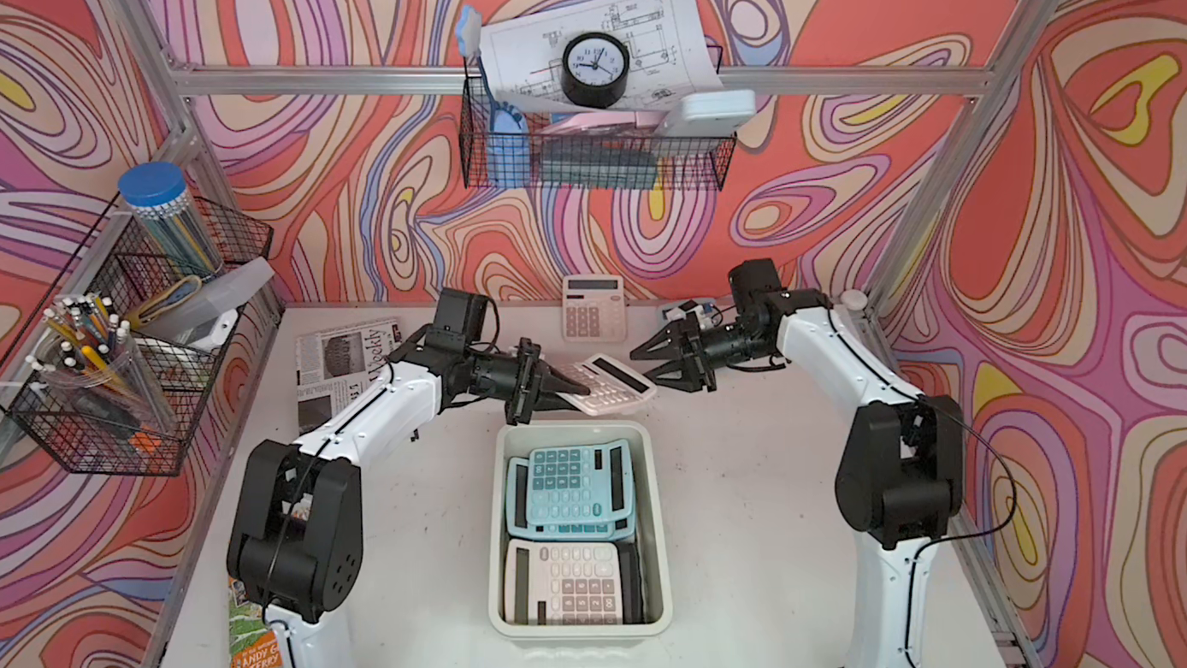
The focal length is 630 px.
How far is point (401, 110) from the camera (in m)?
0.971
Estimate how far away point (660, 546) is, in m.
0.766
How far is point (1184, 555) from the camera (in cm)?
65.5
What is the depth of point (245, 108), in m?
0.949
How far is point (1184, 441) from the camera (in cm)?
65.5
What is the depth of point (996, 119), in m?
0.933
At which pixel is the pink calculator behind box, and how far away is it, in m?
(546, 581), 0.798 m
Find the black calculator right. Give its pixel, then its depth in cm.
(630, 564), 81.3 cm
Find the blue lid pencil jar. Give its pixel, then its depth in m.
(156, 191), 0.702 m
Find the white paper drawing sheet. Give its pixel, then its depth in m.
(661, 30), 0.844 m
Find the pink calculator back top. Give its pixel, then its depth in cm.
(599, 299), 120.4 cm
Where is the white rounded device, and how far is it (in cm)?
(699, 109), 71.9 cm
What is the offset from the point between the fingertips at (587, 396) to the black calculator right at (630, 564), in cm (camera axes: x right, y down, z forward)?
5.5, 21.9, 0.0
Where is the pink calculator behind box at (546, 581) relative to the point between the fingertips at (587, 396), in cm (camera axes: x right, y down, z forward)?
-5.4, 23.4, -1.5
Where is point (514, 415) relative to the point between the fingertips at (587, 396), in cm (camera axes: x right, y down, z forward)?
-9.3, 2.1, -3.9
